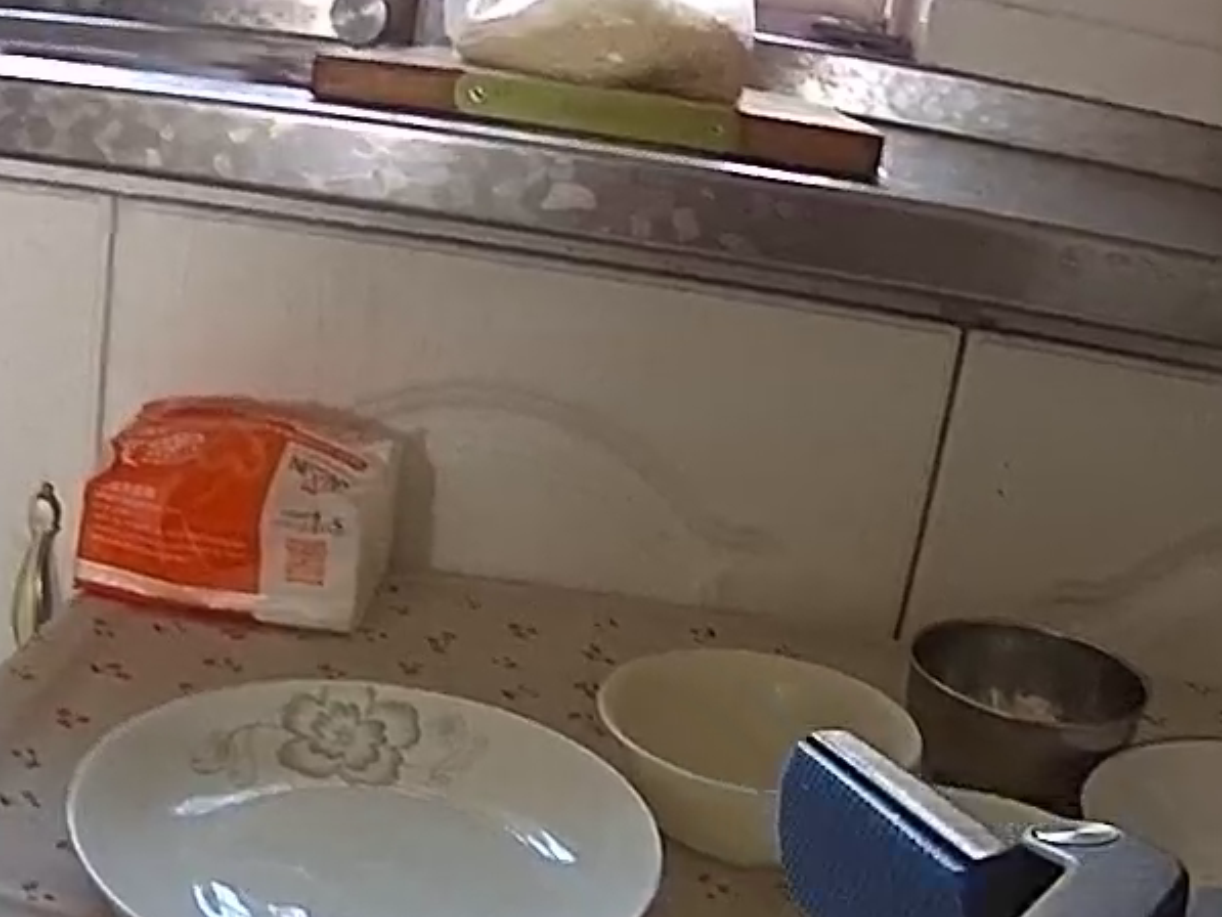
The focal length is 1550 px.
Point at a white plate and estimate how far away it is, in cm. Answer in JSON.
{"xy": [320, 846], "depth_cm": 43.1}
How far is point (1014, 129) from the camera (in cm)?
101.9
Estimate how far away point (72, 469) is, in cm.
68.4
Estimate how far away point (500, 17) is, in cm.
71.1
